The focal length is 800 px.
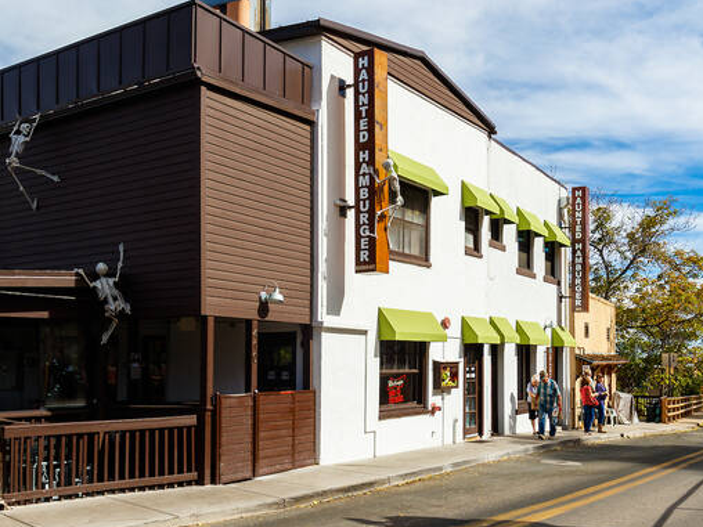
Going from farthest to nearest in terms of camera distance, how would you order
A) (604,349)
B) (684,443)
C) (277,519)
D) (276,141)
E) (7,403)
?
(604,349) > (684,443) > (7,403) > (276,141) > (277,519)

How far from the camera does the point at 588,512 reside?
34.6ft

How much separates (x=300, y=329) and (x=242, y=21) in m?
6.82

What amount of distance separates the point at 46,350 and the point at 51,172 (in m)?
3.44

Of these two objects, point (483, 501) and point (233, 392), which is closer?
point (483, 501)

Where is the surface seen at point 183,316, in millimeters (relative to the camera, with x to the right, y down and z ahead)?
(-2635, 823, 12384)

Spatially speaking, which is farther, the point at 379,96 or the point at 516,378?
the point at 516,378

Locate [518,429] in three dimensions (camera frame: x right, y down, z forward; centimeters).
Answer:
(481, 480, 2303)

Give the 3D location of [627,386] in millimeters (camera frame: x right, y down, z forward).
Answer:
(14532, 6491, 42201)

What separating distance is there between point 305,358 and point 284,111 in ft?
14.7

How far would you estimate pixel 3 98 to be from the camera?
52.3 feet

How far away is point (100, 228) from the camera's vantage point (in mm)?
13939

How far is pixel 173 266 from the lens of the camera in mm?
12657

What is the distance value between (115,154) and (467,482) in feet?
27.2

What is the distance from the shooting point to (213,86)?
1261 centimetres

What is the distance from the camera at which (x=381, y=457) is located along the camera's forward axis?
15.8m

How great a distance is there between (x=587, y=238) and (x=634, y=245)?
67.3ft

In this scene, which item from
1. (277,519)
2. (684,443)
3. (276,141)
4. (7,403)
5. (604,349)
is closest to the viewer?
(277,519)

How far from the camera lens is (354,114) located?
1537 cm

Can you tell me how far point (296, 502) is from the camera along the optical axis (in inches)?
444

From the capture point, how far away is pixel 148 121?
1321 centimetres

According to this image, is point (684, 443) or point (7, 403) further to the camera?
point (684, 443)

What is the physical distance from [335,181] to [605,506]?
7.52m
